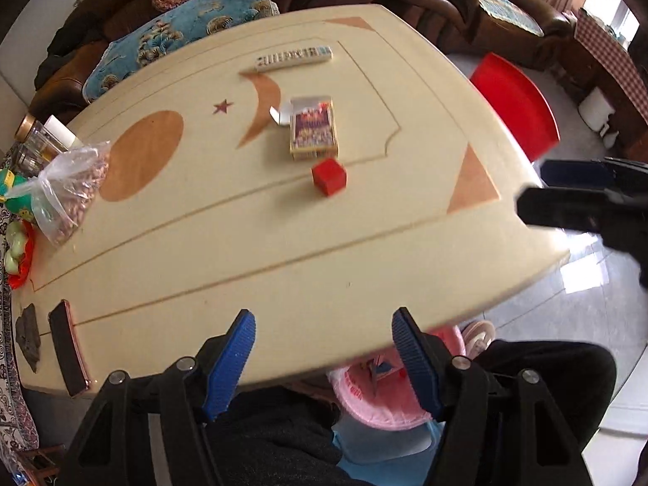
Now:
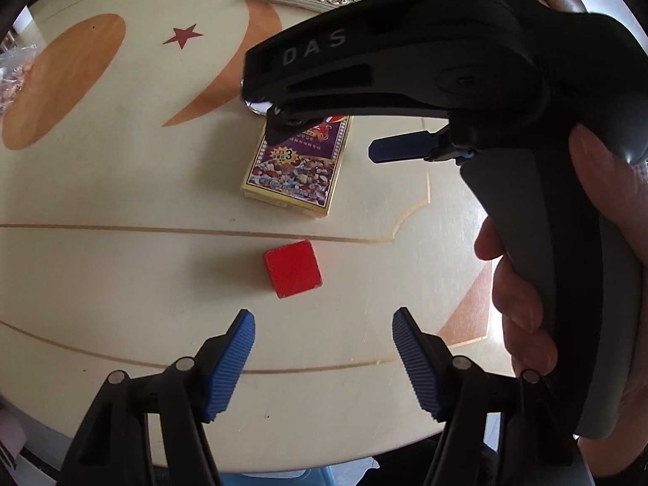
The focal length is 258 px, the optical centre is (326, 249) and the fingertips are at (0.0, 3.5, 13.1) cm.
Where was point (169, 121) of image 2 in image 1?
[238, 145]
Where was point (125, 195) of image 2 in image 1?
[225, 185]
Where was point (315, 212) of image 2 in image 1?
[332, 151]
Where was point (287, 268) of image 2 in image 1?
[327, 176]
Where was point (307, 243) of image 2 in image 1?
[331, 159]
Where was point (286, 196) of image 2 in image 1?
[314, 147]
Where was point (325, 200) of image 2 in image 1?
[334, 142]
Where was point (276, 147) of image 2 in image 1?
[299, 130]
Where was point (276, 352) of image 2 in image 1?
[340, 233]
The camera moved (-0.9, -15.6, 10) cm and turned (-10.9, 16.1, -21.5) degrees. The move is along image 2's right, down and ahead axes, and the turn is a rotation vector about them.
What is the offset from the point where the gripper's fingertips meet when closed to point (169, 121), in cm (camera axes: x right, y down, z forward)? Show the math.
In image 1: (238, 145)
Lens distortion: large, but it has little effect on this depth
With the camera's turn undone = (238, 145) rotated by (10.9, -16.1, 21.5) degrees = (200, 14)
Shift in y = 14 - 121 = -107 px
Pixels from centre = 14 - 249 = -235 px
Depth = (focal length * move down - pixels from centre * move ahead) / shift = (258 * (-15.6) - (-235) * 10) / (-107) = (-4024.8 - (-2350)) / (-107) = -1674.8 / (-107) = 15.7 cm
Right of the camera ≈ -12.4 cm
Down from the camera ≈ -10.2 cm
From the fingertips = (right, down, depth) - fingertips = (-12.4, -10.2, 15.7) - (0.0, 3.5, 13.1) = (-12.4, -13.7, 2.6) cm
If I closed now, would that point be between the fingertips? no
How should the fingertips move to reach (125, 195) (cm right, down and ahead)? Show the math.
In image 1: (225, 185)
Lens distortion: large, but it has little effect on this depth
With the camera's turn undone = (225, 185) rotated by (10.9, -16.1, 21.5) degrees = (167, 57)
Shift in y = 57 - 195 = -138 px
Pixels from centre = 57 - 249 = -192 px
Depth = (focal length * move down - pixels from centre * move ahead) / shift = (258 * (-15.6) - (-192) * 10) / (-138) = (-4024.8 - (-1920)) / (-138) = -2104.8 / (-138) = 15.3 cm
Right of the camera ≈ -15.7 cm
Down from the camera ≈ -4.2 cm
From the fingertips = (right, down, depth) - fingertips = (-15.7, -4.2, 15.3) - (0.0, 3.5, 13.1) = (-15.7, -7.7, 2.2) cm
If I closed now, would that point be between the fingertips? no
